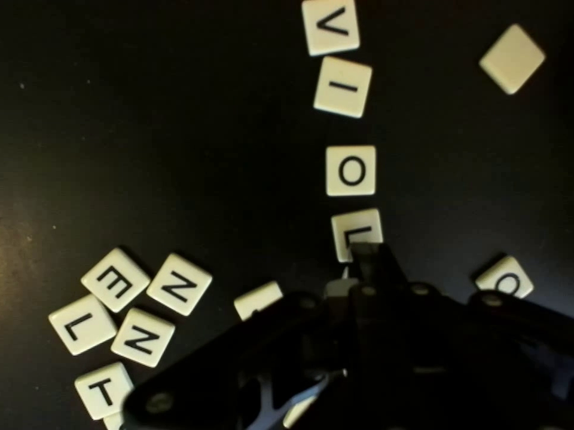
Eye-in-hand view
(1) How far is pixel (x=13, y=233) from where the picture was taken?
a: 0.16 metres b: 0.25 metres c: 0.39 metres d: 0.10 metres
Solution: a
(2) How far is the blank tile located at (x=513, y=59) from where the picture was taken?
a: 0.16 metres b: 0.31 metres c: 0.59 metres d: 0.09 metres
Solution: a
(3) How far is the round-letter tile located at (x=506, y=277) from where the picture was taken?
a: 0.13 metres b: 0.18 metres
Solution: b
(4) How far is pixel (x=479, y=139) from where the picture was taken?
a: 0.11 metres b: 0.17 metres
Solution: b
